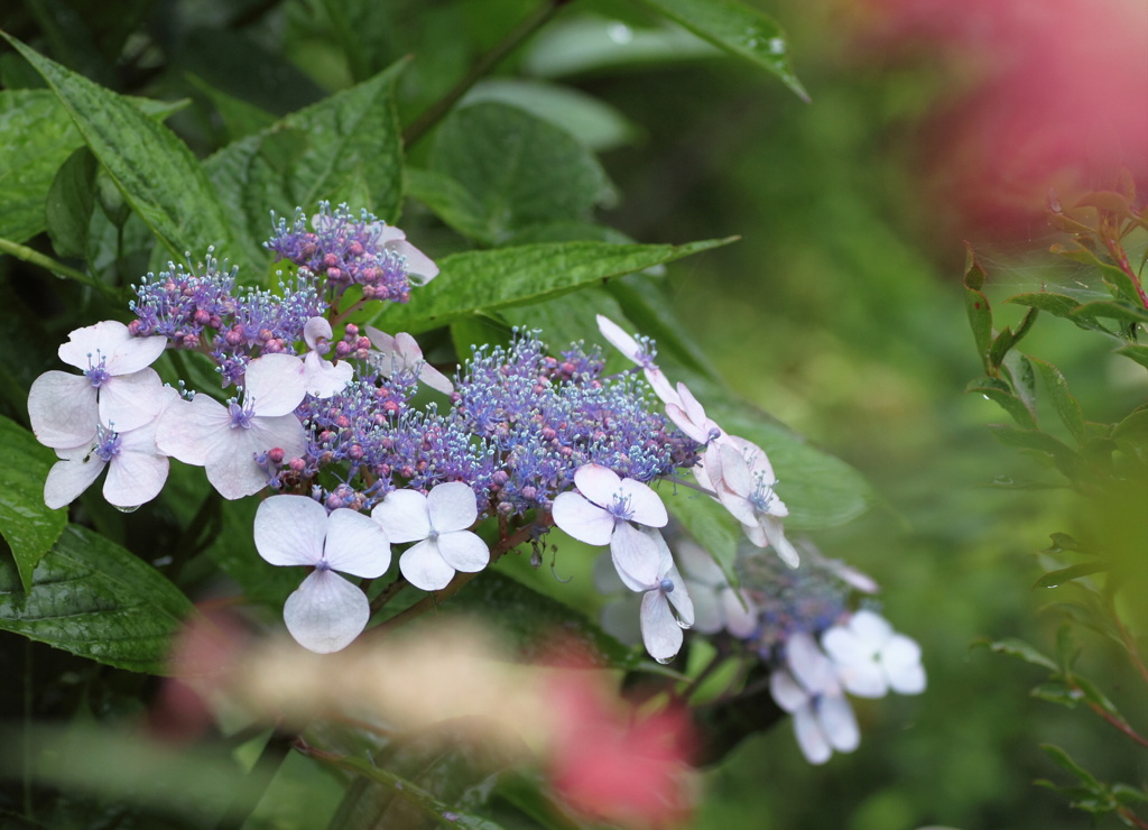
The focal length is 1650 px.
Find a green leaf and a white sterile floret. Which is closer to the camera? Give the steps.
Green leaf: at (526, 276), depth ~ 35.3 cm
White sterile floret: at (327, 554), depth ~ 29.1 cm
Compare the depths: 29.1 < 35.3
Closer to the camera: white sterile floret
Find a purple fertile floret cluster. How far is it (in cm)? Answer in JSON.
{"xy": [344, 251], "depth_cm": 33.7}
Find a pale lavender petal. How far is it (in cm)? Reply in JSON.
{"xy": [326, 612], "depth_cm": 29.0}
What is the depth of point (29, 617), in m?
0.31
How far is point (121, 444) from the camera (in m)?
0.30
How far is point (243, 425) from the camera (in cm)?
29.9
